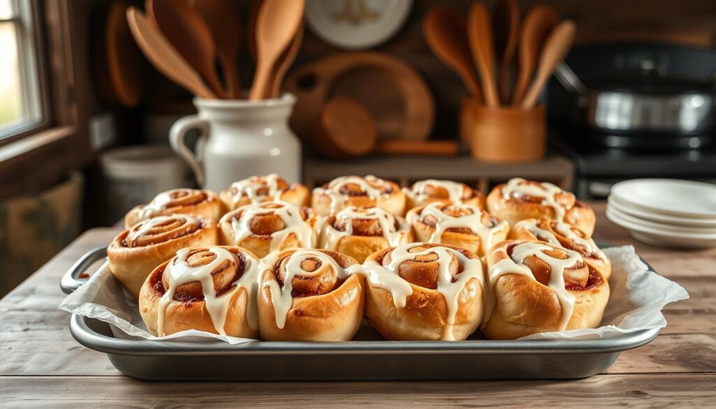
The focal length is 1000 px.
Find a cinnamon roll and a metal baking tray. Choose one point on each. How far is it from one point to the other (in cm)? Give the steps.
Cinnamon roll: pixel (541, 290), depth ≈ 71.3 cm
Metal baking tray: pixel (349, 355), depth ≈ 67.5 cm
Gap in the image plane ≈ 14.3 cm
Depth gap = 71.3 − 67.5 = 3.8 cm
Distance = √(gap in the image plane² + depth gap²) = √(14.3² + 3.8²) = 14.8 cm
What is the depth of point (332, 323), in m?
0.698
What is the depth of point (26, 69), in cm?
128.4
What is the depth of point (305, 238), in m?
0.806
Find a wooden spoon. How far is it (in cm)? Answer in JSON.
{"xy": [532, 46], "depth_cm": 138.3}
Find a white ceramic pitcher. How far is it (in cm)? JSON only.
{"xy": [239, 141], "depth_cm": 107.6}
